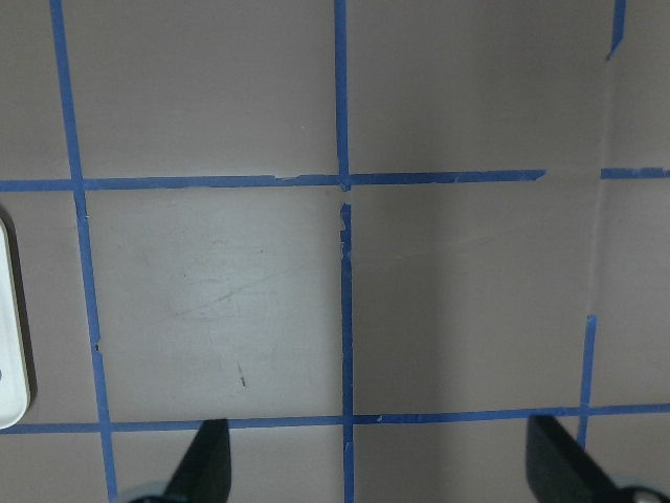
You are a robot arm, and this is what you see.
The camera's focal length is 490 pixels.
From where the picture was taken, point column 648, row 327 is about 48 centimeters away.
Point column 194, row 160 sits 44 centimeters from the camera.
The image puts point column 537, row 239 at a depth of 46 centimeters.
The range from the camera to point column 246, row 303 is 46 centimeters.
